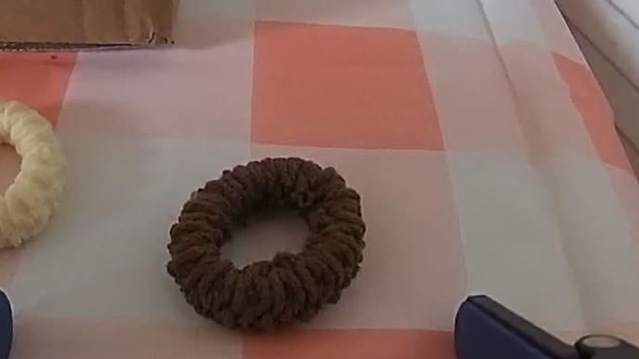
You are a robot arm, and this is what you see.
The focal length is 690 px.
Suppose the planner flips the frame vertically. Which side, left or right, holds the cream scrunchie at x=16, y=215?
[A] left
[B] right
A
Which way, right or left in the image, would the brown scrunchie at x=283, y=290 be shoved if the cream scrunchie at x=16, y=215 were pushed straight into it?
[A] right
[B] left
A
Measuring distance in pixels from the image's bottom edge, which of the cream scrunchie at x=16, y=215 or the brown scrunchie at x=283, y=290 is farther?
[A] the brown scrunchie
[B] the cream scrunchie
B
